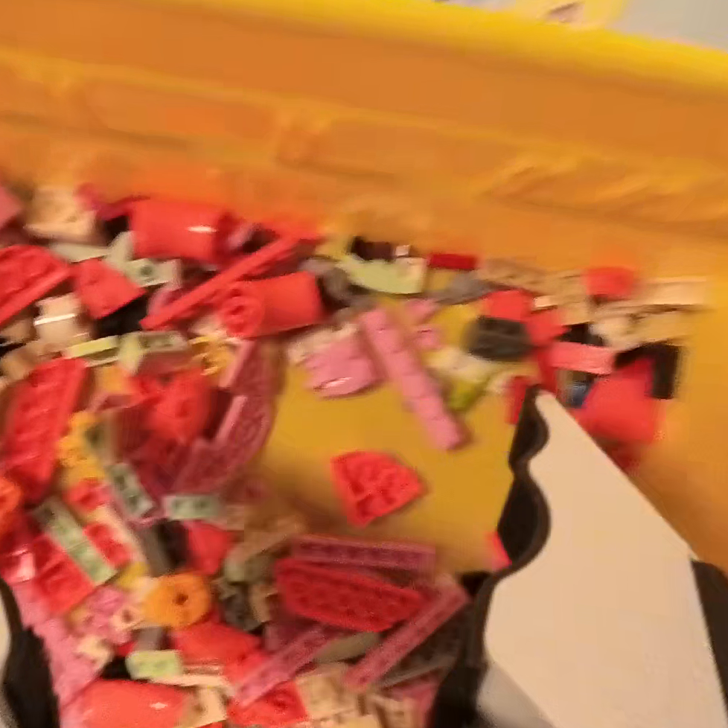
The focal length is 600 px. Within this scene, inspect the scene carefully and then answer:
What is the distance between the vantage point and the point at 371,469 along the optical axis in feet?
0.631

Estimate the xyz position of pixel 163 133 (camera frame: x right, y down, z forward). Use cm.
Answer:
(-4.3, -4.7, 12.5)

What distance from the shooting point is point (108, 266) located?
165mm

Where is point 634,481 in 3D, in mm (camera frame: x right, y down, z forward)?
(84, 40, 213)

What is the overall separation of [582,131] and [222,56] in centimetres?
6.2

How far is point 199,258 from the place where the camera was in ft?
0.548

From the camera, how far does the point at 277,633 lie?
186mm

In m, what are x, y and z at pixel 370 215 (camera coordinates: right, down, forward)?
(-0.001, -0.038, 0.167)

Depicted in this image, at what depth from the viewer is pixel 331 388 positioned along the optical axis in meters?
0.189

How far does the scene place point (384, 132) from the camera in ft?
0.396

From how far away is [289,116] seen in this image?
0.115 metres

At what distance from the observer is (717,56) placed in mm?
102

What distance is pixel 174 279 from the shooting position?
0.552 ft
